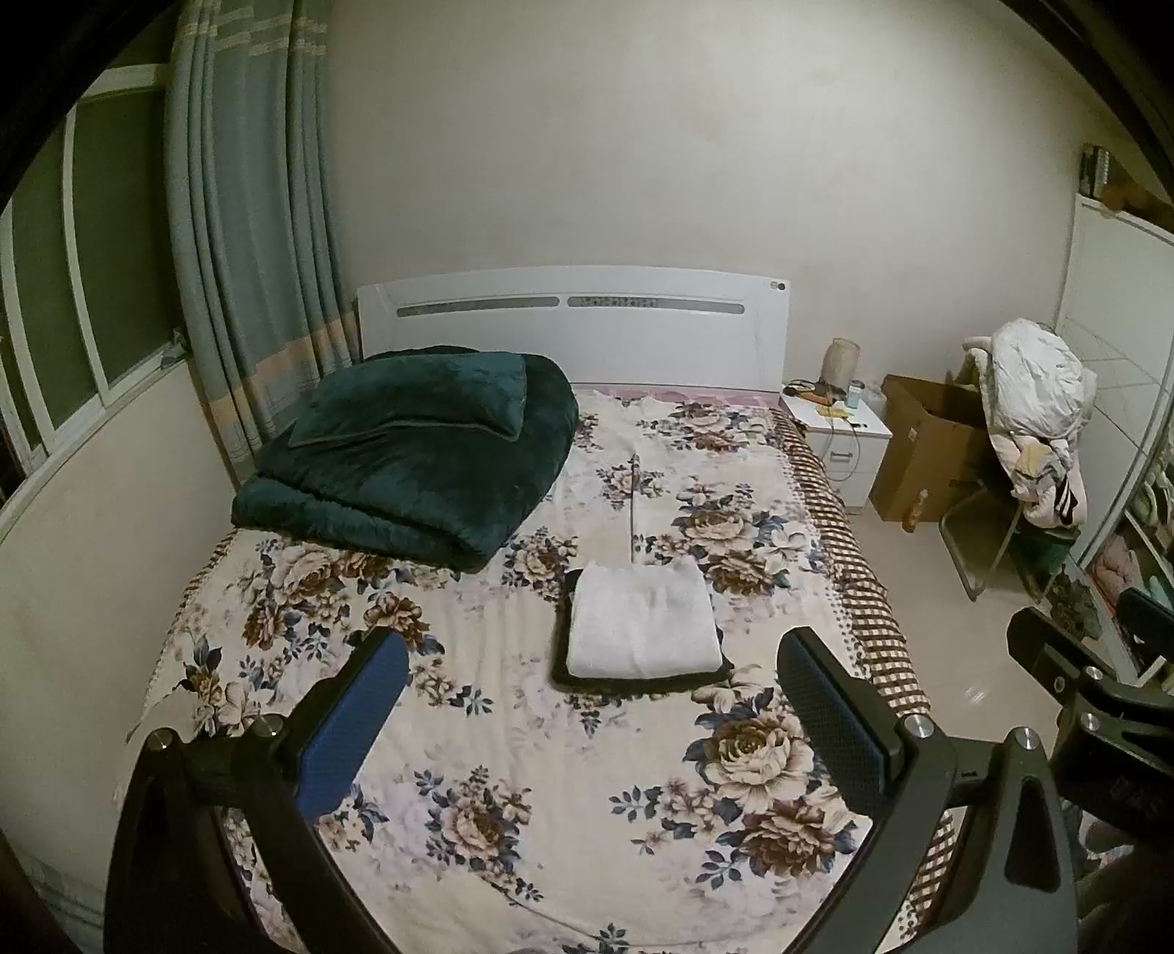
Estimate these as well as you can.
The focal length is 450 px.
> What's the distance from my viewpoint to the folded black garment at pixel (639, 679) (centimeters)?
Somewhere near 72.0 centimeters.
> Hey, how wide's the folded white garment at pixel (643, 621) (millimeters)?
238 millimeters wide.
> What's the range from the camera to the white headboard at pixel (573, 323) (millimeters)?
It's roughly 1690 millimeters from the lens.
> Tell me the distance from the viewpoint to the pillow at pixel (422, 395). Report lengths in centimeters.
Roughly 111.1 centimeters.
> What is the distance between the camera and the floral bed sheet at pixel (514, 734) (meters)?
0.643 meters from the camera.
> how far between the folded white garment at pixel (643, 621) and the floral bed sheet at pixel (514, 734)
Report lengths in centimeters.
The distance is about 28.7 centimeters.
